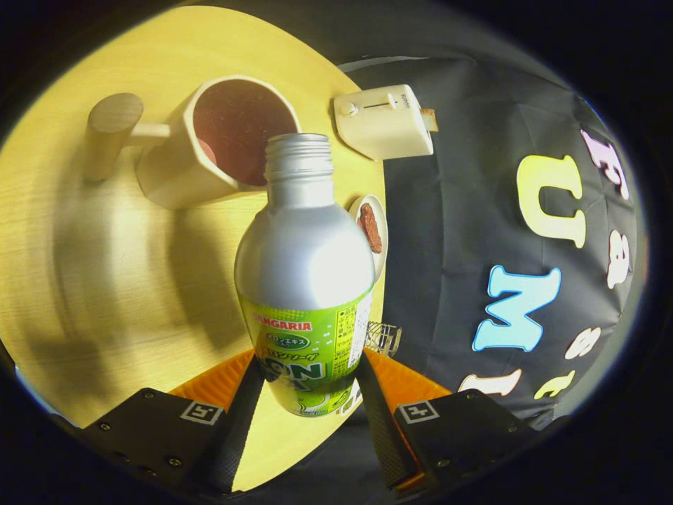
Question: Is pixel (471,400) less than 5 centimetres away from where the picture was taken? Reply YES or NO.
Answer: NO.

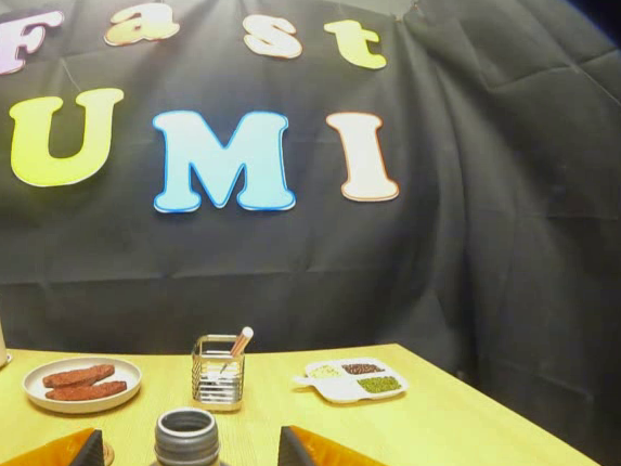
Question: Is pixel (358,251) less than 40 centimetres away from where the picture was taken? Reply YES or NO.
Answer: NO.

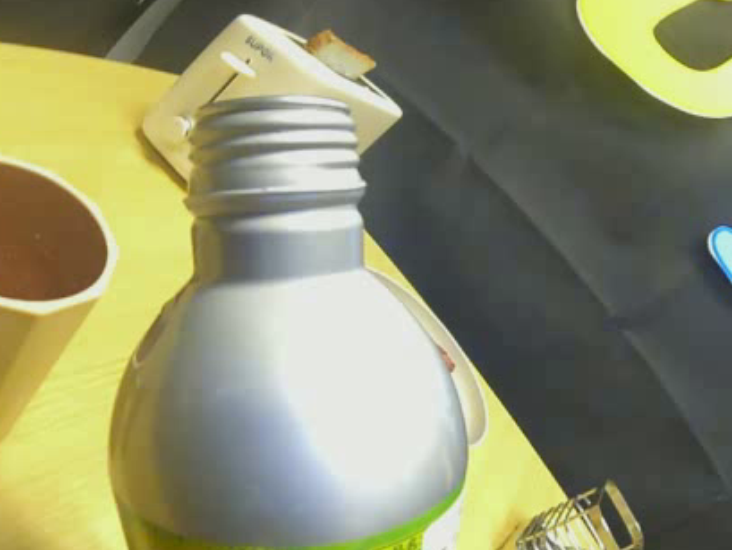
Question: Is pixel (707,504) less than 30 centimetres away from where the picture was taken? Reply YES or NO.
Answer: NO.

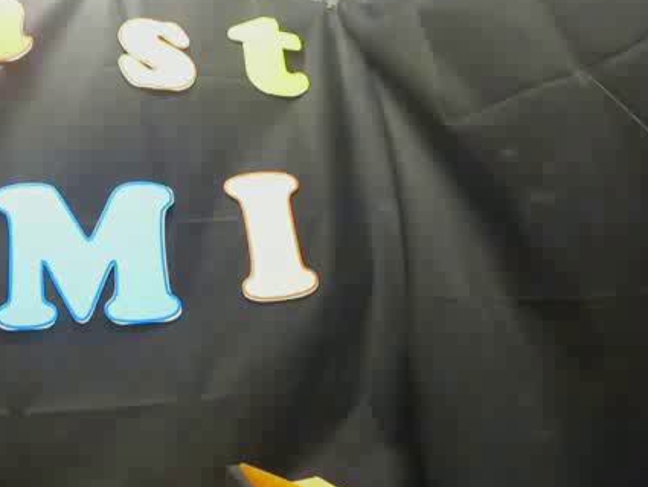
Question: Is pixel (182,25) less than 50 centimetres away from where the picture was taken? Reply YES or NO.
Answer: NO.

